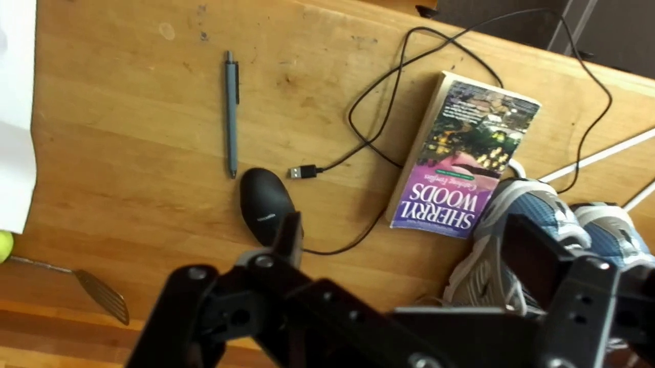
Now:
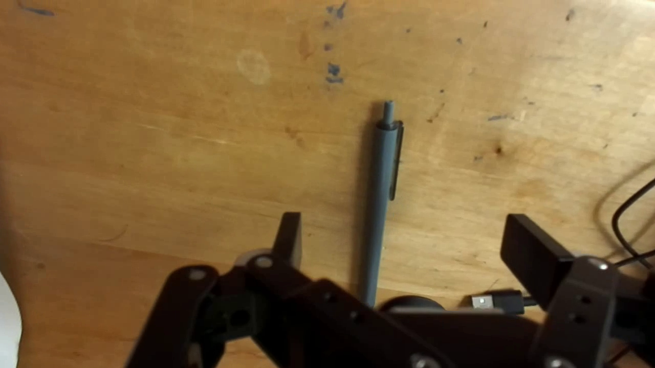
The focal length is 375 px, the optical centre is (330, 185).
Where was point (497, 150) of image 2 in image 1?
[287, 80]
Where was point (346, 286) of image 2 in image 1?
[221, 159]
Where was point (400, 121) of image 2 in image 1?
[237, 62]
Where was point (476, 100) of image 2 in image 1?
[271, 53]
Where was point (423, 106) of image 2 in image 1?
[248, 54]
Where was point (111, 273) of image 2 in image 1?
[91, 145]
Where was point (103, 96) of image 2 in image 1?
[95, 42]
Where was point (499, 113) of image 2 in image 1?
[284, 60]
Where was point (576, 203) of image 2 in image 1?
[333, 111]
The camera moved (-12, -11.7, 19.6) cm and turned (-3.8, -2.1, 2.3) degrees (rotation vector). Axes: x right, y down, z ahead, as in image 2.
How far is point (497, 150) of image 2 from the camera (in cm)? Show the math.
Match in image 1: (287, 80)
Lens distortion: small
Corrected for the turn = (287, 80) rotated by (3.8, 2.1, -2.3) degrees = (295, 55)
Disparity in x = 295 − 497 = -202 px
Pixels from centre = 295 − 330 = -35 px
Depth = (focal length × move right − pixels from centre × move ahead) / disparity = (375 × (-12) − (-35) × 19.6) / (-202) = (-4500 − (-686)) / (-202) = -3814 / (-202) = 18.9 cm
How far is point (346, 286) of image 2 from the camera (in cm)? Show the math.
Match in image 1: (221, 159)
Lens distortion: small
Corrected for the turn = (221, 159) rotated by (3.8, 2.1, -2.3) degrees = (234, 138)
Disparity in y = 138 − 286 = -148 px
Pixels from centre = 138 − 185 = -47 px
Depth = (focal length × move down − pixels from centre × move ahead) / disparity = (375 × (-11.7) − (-47) × 19.6) / (-148) = (-4387.5 − (-921.2)) / (-148) = -3466.3 / (-148) = 23.4 cm
